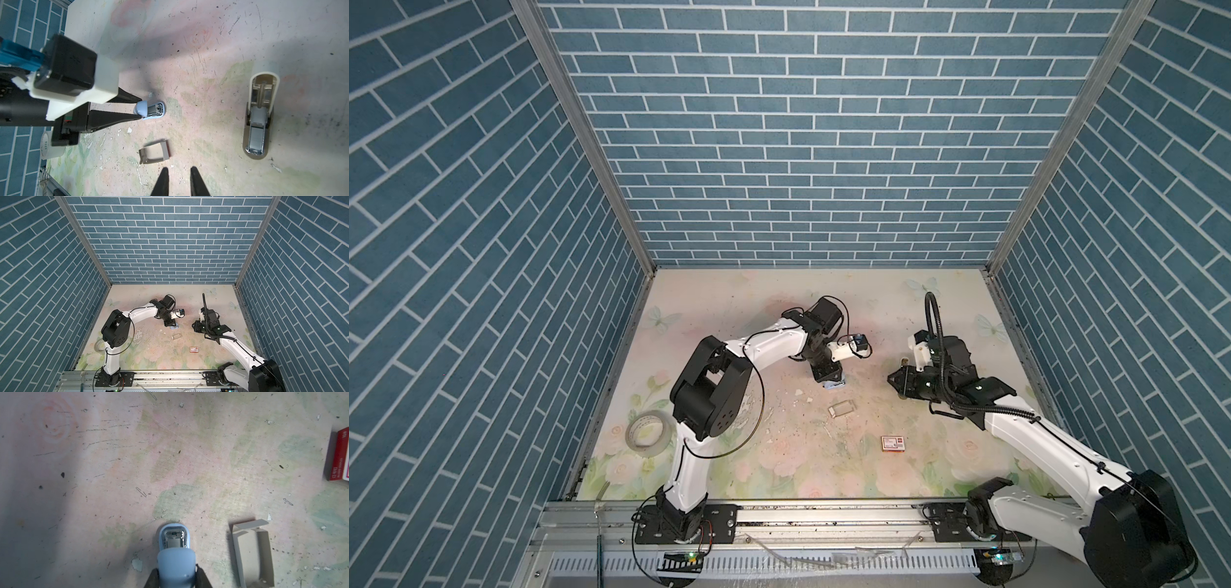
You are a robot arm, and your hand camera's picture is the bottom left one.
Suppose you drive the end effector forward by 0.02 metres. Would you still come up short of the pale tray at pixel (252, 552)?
Yes.
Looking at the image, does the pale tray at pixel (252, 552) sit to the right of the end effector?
Yes.
